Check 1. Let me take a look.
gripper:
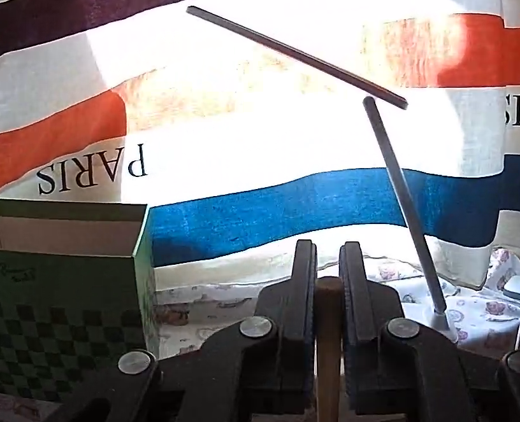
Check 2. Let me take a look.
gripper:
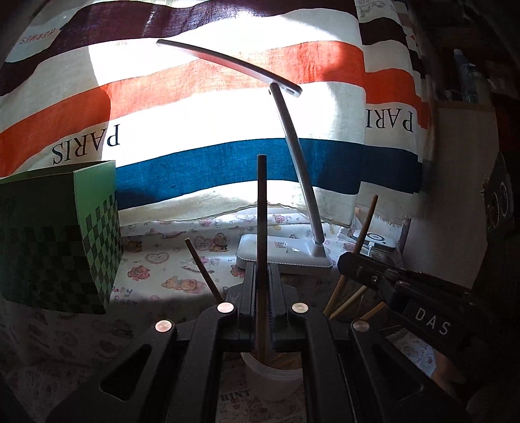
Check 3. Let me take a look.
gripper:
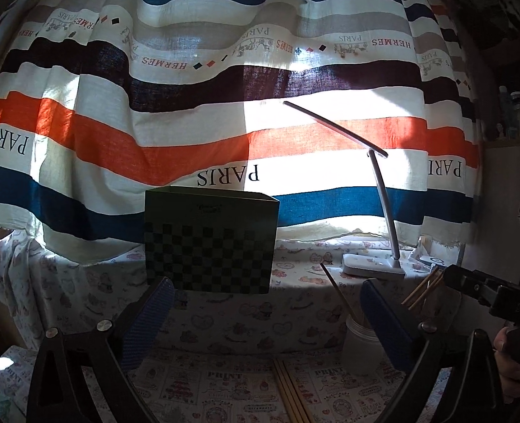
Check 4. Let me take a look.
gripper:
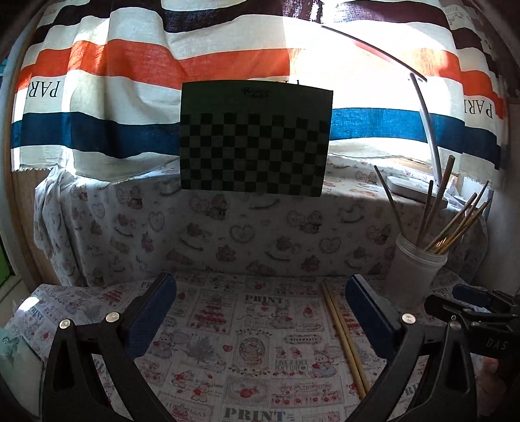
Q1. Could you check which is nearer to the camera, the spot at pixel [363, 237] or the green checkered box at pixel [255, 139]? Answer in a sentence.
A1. The green checkered box at pixel [255, 139] is the nearer one.

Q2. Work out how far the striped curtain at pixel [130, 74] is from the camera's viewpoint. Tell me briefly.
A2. Approximately 0.198 m.

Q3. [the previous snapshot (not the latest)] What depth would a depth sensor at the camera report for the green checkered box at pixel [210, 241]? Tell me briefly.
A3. 0.273 m.

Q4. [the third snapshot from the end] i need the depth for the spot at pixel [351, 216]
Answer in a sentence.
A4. I'd estimate 0.249 m.

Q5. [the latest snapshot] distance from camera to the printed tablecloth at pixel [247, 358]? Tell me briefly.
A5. Estimated at 0.170 m.

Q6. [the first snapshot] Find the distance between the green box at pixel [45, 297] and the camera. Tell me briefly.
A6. 0.237 m.

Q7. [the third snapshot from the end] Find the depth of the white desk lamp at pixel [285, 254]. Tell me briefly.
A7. Roughly 0.260 m from the viewpoint.

